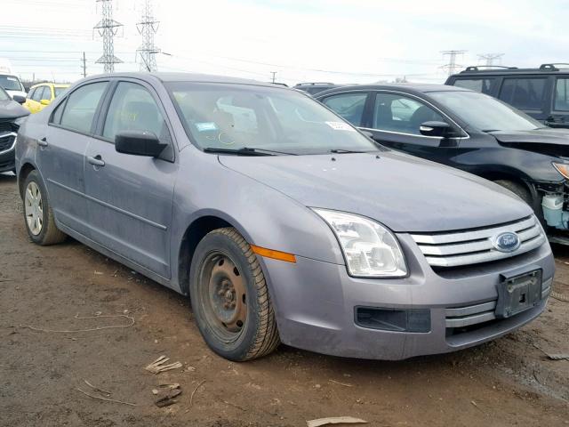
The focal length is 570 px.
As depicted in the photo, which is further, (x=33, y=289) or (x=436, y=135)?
(x=436, y=135)

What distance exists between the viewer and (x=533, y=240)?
3188mm

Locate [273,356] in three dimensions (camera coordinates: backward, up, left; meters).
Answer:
(-3.23, -0.80, 0.06)

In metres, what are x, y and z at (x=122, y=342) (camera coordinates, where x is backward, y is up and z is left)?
(-3.38, -0.76, 0.95)

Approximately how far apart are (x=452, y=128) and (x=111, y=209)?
11.6 feet

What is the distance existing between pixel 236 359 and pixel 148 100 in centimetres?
193

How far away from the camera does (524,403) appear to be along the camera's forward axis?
2828 mm

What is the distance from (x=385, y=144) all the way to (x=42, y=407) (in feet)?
15.3

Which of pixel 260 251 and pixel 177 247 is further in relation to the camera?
pixel 177 247

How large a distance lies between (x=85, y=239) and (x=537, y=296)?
3255mm

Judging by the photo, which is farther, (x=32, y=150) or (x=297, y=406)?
(x=32, y=150)

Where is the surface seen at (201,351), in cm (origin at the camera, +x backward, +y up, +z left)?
(-328, -79, 47)

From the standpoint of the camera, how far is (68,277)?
4523 millimetres

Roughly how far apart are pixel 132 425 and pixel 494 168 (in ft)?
14.1

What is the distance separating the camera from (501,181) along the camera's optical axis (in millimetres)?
5617

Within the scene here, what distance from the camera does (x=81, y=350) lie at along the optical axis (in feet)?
10.7

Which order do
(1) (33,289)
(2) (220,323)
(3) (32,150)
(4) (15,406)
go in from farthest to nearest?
1. (3) (32,150)
2. (1) (33,289)
3. (2) (220,323)
4. (4) (15,406)

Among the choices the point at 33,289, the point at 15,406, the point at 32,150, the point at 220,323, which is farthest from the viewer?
the point at 32,150

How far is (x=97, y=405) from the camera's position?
2.71 meters

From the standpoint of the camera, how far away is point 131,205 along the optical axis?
379 centimetres

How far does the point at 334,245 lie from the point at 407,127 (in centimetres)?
401

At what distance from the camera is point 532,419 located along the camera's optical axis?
8.84ft

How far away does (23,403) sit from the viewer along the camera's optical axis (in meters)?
2.71
